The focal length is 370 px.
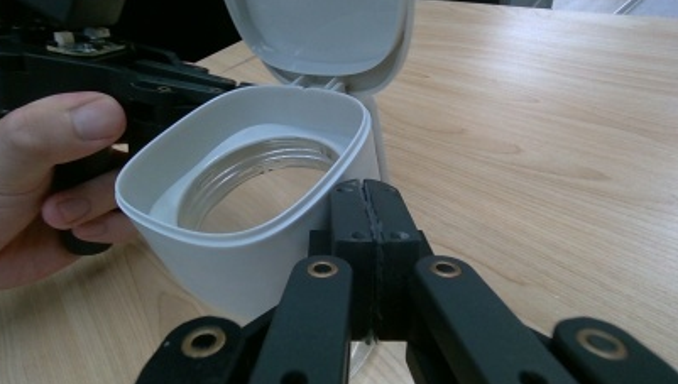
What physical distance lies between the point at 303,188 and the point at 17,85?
0.158m

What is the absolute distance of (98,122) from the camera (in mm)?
138

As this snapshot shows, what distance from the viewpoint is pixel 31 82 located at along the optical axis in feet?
0.469

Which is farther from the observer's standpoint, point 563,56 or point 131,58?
point 563,56

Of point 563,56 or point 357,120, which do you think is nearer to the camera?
point 357,120

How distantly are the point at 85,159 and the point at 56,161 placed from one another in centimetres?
2.6

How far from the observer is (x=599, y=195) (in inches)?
8.11

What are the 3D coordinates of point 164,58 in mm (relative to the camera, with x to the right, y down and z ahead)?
(-92, -70, 190)

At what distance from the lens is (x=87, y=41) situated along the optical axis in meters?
0.165

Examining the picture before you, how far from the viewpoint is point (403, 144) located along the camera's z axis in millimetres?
272

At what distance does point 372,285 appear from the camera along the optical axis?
83 mm

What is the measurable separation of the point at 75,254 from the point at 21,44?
0.375 feet

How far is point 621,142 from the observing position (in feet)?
0.764

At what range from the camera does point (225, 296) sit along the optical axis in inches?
4.49

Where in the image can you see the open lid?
(320,22)

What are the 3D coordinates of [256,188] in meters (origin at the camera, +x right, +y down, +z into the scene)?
(-0.060, -0.002, 0.265)

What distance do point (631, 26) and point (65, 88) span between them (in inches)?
17.40

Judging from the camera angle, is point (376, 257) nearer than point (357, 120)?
Yes
